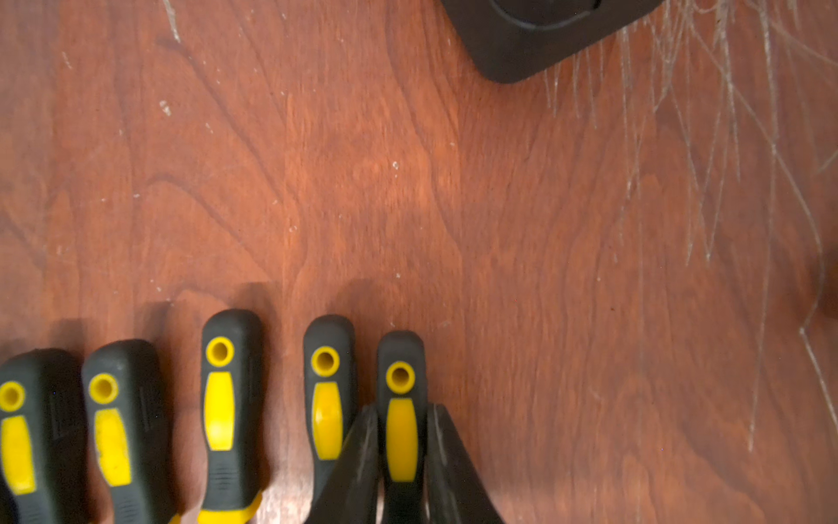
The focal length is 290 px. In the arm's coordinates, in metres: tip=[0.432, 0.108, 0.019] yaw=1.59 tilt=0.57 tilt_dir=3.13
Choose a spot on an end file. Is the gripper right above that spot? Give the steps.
End file: at (401, 435)
Going straight down, the gripper lands at: (411, 427)
Error right in the picture ≈ -0.003 m
Error up in the picture ≈ 0.003 m
Picture right, in the arm's axes = (cos(yaw), sin(yaw)) = (cos(1.59), sin(1.59)) = (-0.019, 1.000)
Picture up, in the arm's axes = (-sin(yaw), cos(yaw)) = (-1.000, -0.019)
Move = error right * picture right + error up * picture up = -0.003 * (-0.019, 1.000) + 0.003 * (-1.000, -0.019) = (-0.003, -0.003) m
Target = tip + move = (0.432, 0.108) + (-0.003, -0.003) = (0.429, 0.105) m
Distance to move = sqrt((-0.003)^2 + (-0.003)^2) = 0.004 m
Lined up (within 0.02 m)? 0.004 < 0.02, so yes
